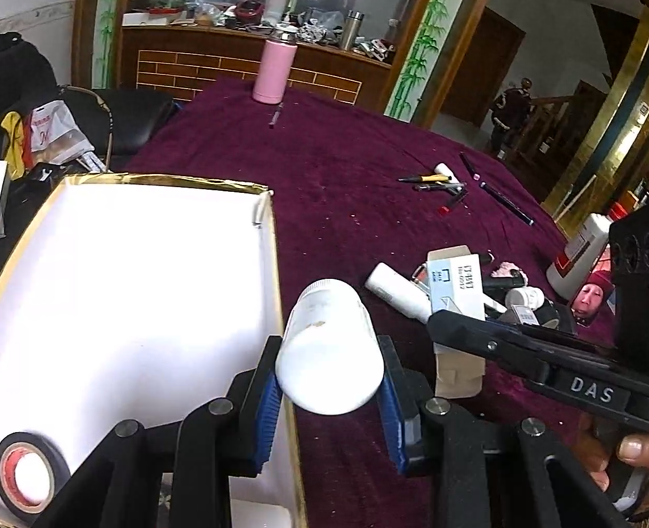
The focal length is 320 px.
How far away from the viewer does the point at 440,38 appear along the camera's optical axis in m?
1.174

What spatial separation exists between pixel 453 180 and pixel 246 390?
0.598 meters

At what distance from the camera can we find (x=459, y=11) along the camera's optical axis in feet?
3.431

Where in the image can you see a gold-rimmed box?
[44, 284]

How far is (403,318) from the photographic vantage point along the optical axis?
31.0cm

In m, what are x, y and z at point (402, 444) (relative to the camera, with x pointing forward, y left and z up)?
(0.068, -0.019, -0.044)

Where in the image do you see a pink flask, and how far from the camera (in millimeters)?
(274, 66), 565 millimeters

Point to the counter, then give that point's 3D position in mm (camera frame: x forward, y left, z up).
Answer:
(330,161), at (503, -10, 167)

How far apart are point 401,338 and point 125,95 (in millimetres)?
1322

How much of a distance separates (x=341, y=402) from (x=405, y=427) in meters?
0.025

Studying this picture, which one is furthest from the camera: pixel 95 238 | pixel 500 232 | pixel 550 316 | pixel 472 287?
pixel 500 232

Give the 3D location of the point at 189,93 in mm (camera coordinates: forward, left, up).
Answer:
(1123, 573, 715)

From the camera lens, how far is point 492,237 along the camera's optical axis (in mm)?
499

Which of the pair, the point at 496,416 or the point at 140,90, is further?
the point at 140,90

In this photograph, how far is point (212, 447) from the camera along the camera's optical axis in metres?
0.062

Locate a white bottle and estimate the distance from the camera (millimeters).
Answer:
(327, 352), 90 millimeters

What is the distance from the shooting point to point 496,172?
30.63 inches

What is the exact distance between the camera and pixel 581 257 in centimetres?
39.4

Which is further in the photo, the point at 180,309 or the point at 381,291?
the point at 381,291

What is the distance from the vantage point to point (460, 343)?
15.5cm

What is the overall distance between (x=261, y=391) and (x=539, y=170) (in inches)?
152.05
